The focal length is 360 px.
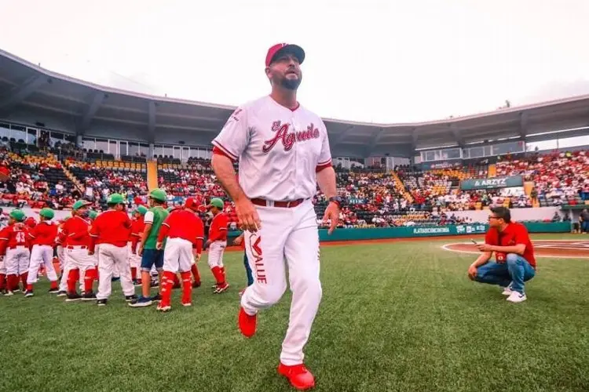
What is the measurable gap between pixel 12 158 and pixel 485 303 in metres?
28.0

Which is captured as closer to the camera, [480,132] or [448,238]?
[448,238]

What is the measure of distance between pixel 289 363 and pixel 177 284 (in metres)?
6.53

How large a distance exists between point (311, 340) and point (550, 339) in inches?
89.3

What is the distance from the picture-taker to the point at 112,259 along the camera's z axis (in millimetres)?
6902

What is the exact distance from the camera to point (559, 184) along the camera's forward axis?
31656 mm

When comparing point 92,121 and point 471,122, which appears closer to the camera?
point 92,121

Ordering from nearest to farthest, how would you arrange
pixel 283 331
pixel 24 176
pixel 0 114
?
1. pixel 283 331
2. pixel 24 176
3. pixel 0 114

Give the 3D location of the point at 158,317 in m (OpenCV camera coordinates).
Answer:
(-1.98, 1.76, 5.22)

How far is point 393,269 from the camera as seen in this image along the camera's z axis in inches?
364

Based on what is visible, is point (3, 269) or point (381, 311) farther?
point (3, 269)

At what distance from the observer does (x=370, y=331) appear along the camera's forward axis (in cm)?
387

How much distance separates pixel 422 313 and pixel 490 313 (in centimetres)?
82

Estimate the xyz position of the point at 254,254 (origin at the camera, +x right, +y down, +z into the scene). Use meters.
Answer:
(-0.32, 0.46, 2.82)

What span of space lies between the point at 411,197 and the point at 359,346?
35305mm

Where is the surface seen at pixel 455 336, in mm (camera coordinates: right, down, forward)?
(1605, 1408, 3592)

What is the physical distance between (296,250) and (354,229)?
23346 mm

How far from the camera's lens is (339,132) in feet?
127

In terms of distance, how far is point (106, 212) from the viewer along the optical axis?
6855mm

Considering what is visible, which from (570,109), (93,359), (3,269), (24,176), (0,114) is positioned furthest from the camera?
(570,109)

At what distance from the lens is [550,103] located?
33375 mm

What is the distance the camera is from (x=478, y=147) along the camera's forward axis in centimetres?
4075

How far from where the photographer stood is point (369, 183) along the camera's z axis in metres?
38.9
